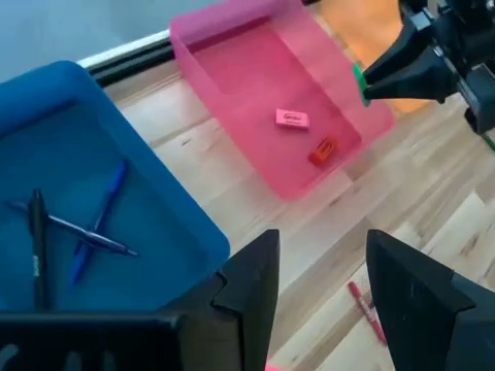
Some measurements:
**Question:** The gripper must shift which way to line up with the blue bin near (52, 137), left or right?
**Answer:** left

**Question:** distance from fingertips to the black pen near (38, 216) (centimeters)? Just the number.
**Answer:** 34.0

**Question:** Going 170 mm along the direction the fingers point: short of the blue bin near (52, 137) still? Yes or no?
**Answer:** Yes

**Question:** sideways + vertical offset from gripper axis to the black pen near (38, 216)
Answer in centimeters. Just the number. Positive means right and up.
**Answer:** (-26.5, -8.1)

